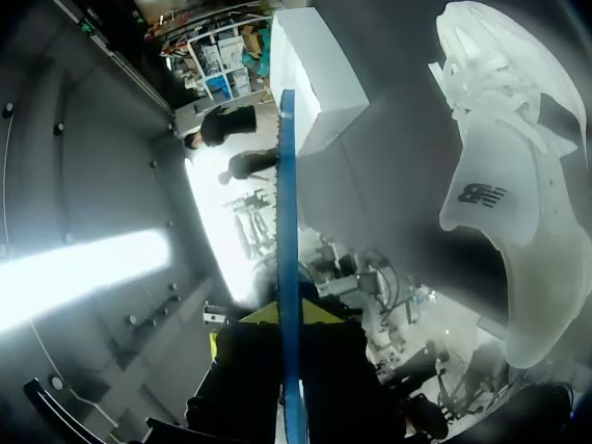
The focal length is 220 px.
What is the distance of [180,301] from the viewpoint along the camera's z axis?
3.089 metres

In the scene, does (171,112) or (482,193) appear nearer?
(482,193)

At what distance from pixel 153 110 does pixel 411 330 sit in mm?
5656

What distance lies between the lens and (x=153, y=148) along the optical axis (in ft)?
12.580

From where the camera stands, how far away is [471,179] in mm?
79

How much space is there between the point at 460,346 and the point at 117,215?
161.71 inches

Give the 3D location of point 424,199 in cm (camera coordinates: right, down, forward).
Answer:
(20.9, -3.7, 31.3)

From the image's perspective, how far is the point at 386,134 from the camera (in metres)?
0.345

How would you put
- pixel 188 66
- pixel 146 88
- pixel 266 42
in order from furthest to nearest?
pixel 146 88, pixel 188 66, pixel 266 42

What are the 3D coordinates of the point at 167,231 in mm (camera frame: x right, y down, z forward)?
(-2466, 184, 3712)

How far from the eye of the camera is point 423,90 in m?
0.214

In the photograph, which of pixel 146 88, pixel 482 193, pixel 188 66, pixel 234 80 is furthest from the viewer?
pixel 234 80

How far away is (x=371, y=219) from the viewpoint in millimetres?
561

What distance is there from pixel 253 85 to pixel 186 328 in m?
4.908

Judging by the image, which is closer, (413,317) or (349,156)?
(349,156)

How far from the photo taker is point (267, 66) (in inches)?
100.41

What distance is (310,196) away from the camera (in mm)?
1287

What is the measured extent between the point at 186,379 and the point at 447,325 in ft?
10.378

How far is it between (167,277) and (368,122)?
3.798m

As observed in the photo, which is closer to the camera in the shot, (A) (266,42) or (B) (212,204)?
(A) (266,42)

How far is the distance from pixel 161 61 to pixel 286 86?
5131 millimetres

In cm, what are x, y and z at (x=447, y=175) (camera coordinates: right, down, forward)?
(20.5, -6.3, 24.1)

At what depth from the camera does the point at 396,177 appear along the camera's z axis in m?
0.372
